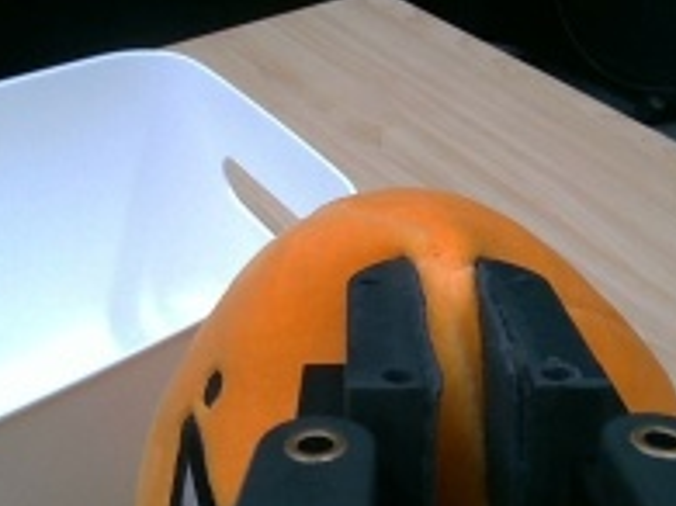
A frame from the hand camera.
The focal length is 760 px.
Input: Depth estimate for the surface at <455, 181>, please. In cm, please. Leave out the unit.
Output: 52.2
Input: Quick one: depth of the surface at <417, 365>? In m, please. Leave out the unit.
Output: 0.078
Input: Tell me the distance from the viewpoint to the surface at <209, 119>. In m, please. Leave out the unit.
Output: 0.344
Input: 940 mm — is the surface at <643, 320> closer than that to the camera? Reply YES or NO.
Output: YES
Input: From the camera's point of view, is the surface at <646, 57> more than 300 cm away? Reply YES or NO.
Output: NO
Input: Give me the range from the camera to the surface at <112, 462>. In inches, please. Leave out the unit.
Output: 8.8
